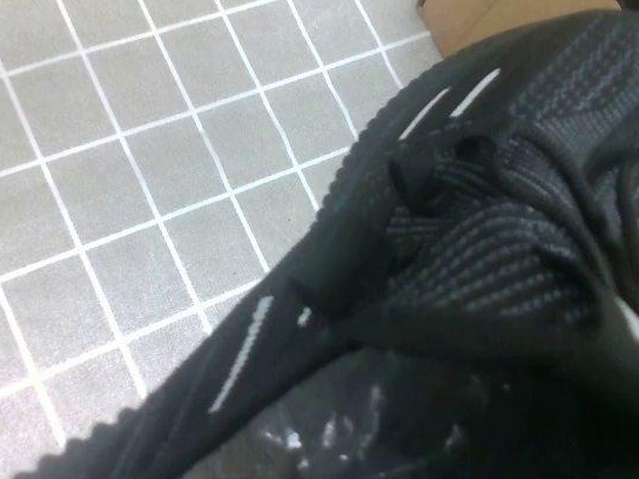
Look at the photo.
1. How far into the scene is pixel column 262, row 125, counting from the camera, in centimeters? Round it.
Roughly 38cm
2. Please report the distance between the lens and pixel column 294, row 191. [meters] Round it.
Roughly 0.37m
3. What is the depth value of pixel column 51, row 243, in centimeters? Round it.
Roughly 34cm
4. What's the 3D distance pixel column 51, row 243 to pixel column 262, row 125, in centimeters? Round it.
Roughly 12cm
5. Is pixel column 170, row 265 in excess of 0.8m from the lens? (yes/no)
No
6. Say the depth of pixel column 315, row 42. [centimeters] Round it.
Roughly 40cm
